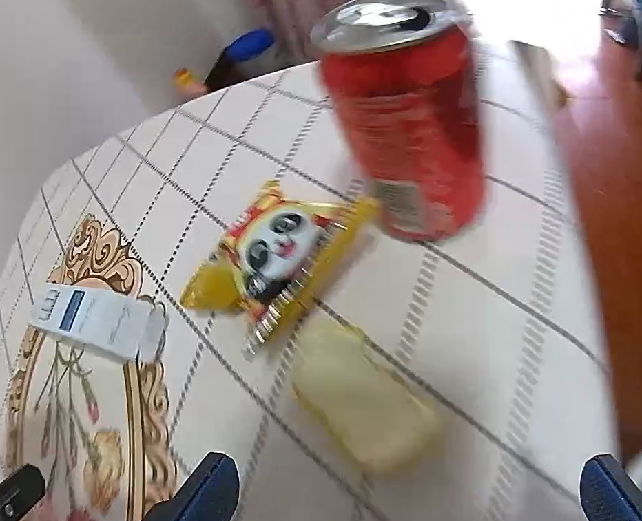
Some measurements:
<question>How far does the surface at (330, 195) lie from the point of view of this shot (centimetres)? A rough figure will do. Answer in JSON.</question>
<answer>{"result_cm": 26}</answer>
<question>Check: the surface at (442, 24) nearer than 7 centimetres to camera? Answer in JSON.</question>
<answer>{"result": false}</answer>
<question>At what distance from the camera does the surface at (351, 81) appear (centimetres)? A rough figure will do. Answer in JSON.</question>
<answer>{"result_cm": 14}</answer>
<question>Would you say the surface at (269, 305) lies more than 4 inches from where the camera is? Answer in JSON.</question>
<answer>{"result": true}</answer>
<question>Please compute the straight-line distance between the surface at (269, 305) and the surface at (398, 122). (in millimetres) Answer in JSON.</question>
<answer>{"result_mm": 94}</answer>
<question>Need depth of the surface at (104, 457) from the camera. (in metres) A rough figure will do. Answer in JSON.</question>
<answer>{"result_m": 0.23}</answer>
